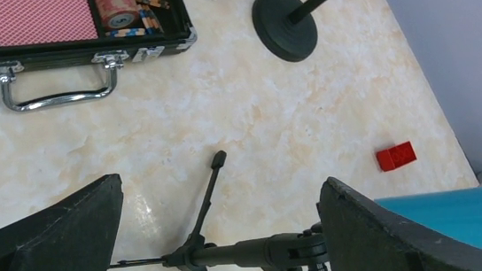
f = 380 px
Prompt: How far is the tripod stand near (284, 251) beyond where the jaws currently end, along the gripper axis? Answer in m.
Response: About 0.012 m.

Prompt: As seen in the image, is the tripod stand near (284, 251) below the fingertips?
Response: Yes.

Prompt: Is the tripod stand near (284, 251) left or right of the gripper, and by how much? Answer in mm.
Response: 40 mm to the right.

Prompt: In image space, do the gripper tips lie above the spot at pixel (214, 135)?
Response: No.

